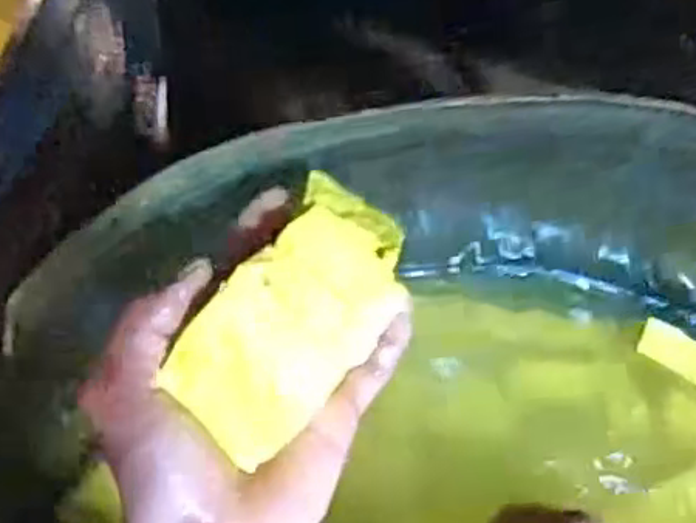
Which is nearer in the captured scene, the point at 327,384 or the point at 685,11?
the point at 327,384

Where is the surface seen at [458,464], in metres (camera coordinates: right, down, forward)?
(0.070, 0.130, 0.597)

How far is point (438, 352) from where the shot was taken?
0.61 meters

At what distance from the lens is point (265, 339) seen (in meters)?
0.34

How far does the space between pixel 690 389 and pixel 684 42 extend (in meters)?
0.55

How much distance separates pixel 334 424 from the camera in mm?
368

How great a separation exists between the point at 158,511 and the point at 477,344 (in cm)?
32.8

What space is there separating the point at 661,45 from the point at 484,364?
0.56 meters

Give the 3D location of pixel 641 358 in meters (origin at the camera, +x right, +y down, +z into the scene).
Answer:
(0.181, 0.061, 0.593)

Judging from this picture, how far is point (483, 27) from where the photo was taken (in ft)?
3.70

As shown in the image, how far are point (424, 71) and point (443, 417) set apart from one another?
26.25 inches

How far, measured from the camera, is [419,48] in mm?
1166

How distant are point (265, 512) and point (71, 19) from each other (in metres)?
0.23

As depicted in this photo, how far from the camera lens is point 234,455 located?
0.34m

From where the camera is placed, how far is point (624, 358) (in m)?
0.60

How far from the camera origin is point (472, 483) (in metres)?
0.59

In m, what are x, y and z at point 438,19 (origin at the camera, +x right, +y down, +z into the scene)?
(0.105, -0.284, 1.141)

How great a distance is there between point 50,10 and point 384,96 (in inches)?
33.34

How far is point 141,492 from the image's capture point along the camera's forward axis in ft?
1.06
